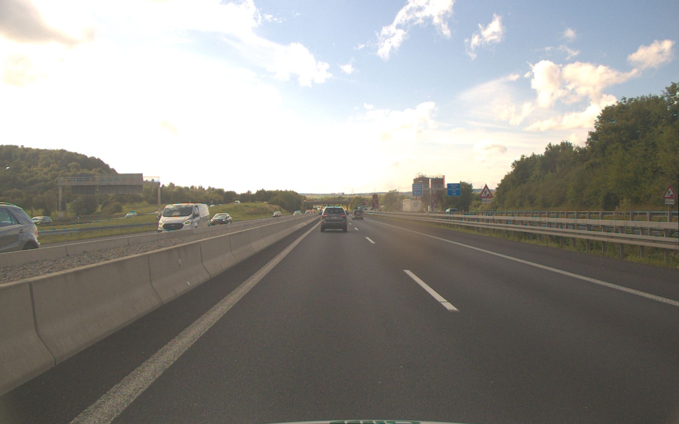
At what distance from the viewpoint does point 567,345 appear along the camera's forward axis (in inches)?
256

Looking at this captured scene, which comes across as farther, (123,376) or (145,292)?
(145,292)

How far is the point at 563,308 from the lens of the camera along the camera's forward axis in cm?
893

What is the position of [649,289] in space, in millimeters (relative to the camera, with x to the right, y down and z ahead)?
(5914, 1494, 11095)

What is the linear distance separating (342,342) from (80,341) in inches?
112

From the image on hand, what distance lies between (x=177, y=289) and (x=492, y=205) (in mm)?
39123

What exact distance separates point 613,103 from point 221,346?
7917cm

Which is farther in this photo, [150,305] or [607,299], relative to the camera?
[607,299]

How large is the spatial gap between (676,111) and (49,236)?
6019 centimetres

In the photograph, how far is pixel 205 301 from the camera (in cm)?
951

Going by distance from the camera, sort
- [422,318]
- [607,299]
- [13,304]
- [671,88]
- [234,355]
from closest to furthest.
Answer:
[13,304], [234,355], [422,318], [607,299], [671,88]

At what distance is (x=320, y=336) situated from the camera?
6.97 metres

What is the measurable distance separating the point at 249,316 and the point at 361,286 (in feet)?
12.6

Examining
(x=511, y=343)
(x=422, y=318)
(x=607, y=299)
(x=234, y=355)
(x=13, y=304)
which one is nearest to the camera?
(x=13, y=304)

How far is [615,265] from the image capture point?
52.1ft

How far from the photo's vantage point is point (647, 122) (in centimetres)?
6353

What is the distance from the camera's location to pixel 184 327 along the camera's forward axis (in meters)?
7.42

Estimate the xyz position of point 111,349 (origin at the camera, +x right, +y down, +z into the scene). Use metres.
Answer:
(-2.55, 1.46, 6.21)

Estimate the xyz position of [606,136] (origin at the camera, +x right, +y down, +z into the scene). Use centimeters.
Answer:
(3043, -800, 6642)

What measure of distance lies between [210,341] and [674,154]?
5606 cm

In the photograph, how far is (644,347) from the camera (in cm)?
648

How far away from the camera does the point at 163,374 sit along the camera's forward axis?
5.33 m

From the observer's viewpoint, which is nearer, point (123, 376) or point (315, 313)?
point (123, 376)
